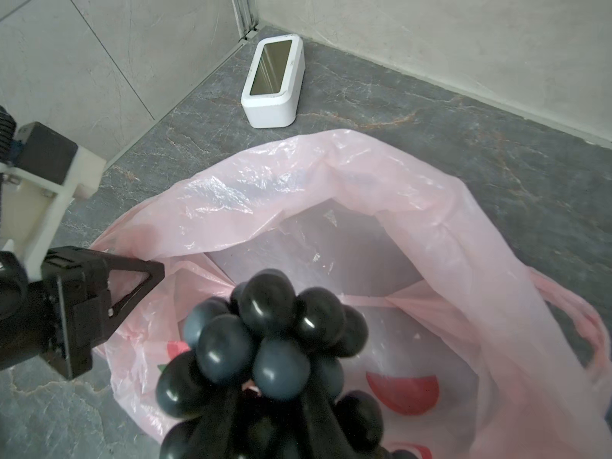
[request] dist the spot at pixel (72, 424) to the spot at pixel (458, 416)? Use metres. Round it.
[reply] 0.39 metres.
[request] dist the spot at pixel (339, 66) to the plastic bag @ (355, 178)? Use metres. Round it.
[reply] 0.32 metres.
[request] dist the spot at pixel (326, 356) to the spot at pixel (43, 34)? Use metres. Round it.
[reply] 0.52 metres.
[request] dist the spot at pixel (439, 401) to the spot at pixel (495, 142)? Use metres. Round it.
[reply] 0.29 metres.
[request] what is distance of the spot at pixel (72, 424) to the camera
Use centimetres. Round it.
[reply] 25 centimetres.
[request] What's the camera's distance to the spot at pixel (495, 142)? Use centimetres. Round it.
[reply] 35 centimetres.
